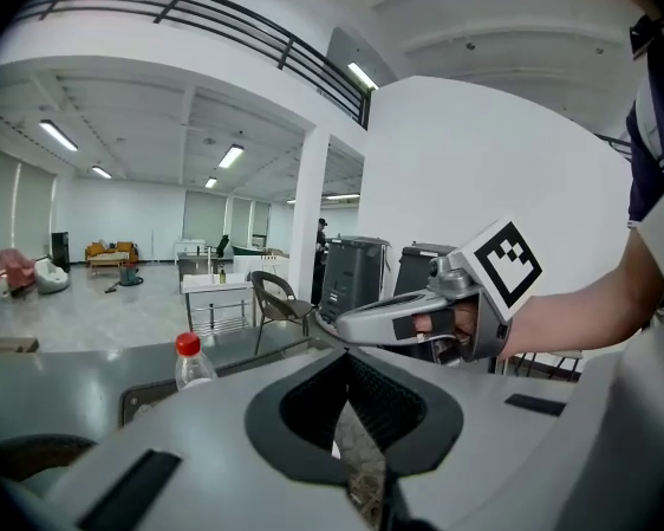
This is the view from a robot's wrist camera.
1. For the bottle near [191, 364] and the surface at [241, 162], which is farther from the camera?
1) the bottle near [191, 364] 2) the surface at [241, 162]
2
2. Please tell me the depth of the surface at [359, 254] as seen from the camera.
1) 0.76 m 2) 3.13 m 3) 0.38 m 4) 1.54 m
4
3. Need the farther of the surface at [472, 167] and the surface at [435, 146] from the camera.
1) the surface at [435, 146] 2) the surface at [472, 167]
1
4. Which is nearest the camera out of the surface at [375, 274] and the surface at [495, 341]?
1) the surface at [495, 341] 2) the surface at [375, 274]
1
